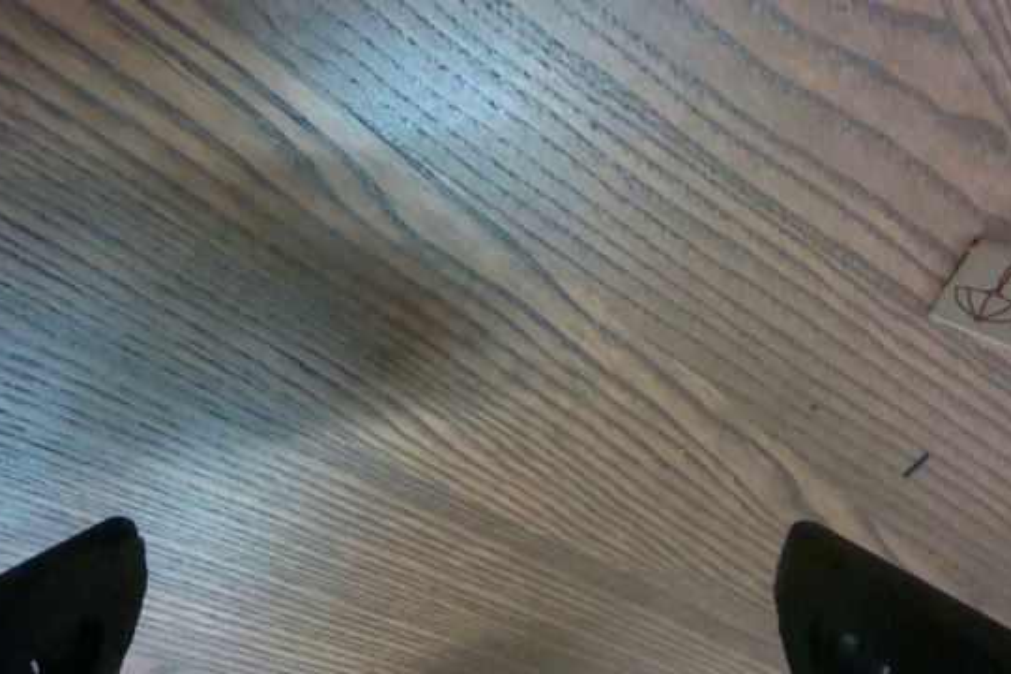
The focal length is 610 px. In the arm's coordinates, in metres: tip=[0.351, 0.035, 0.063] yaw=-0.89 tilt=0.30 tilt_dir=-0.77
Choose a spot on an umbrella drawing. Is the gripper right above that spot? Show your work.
Umbrella drawing: at (983, 302)
Going straight down, the gripper lands at: (366, 356)
Gap right in the image: about 0.205 m
Gap up in the image: about 0.001 m
Image right, in the arm's axes = (cos(yaw), sin(yaw)) = (cos(-0.89), sin(-0.89)) = (0.629, -0.777)
Image up, in the arm's axes = (-sin(yaw), cos(yaw)) = (0.777, 0.629)
Move = gap right * image right + gap up * image up = 0.205 * (0.629, -0.777) + 0.001 * (0.777, 0.629) = (0.130, -0.159) m
New position = tip + move = (0.351, 0.035) + (0.130, -0.159) = (0.481, -0.124) m
Distance to move = sqrt(0.130^2 + (-0.159)^2) = 0.205 m
Lined up (within 0.02 m)? 0.205 >= 0.02, so no
